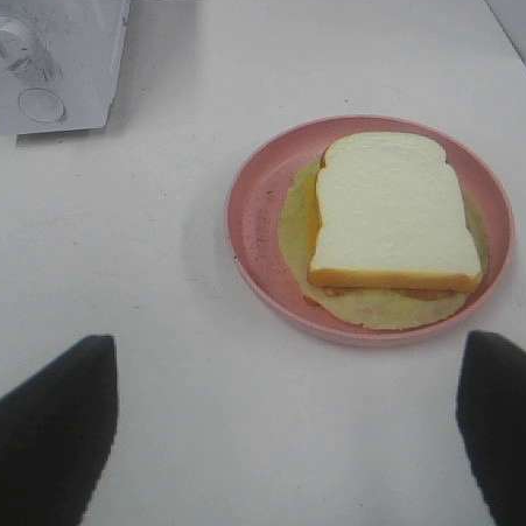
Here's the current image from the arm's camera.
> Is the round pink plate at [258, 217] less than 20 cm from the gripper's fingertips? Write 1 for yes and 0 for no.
0
